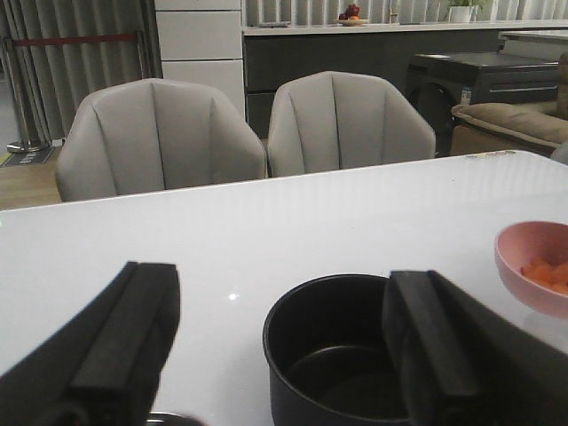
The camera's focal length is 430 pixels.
**the depth at the point at [380, 102]?**
roughly 48.8 inches

**Taking the point at [77, 362] as the closer one, how much farther is the point at [162, 264]?**
roughly 1.2 inches

**the point at [85, 154] further than 70 inches from cam**
no

**Who is nearer to the camera, the point at [445, 101] or the point at [202, 145]?**
the point at [202, 145]

**Give the depth of the point at [400, 245] relative to the camera.**
roughly 26.5 inches

**What's the distance between the point at [445, 101] and the point at [162, 264]?**
roughly 87.1 inches

